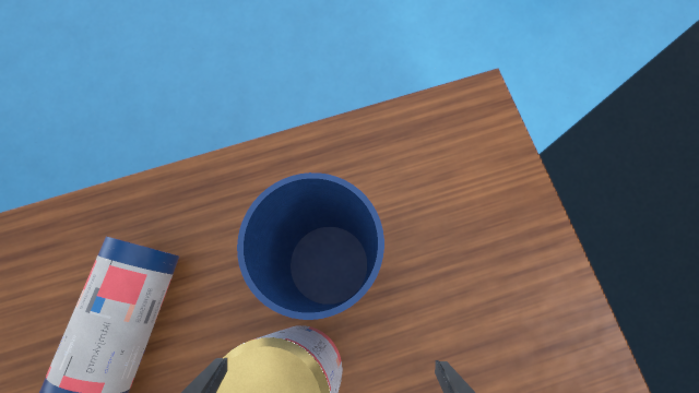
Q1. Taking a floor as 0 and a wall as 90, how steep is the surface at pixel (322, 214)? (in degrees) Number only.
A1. 88

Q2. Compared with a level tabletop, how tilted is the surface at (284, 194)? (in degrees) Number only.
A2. 89

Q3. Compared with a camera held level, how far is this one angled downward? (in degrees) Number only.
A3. 75

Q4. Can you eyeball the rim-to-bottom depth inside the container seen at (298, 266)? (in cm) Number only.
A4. 12.3

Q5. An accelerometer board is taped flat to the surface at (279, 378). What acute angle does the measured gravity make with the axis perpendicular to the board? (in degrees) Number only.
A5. 0

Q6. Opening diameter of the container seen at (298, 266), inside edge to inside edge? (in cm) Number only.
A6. 7.2

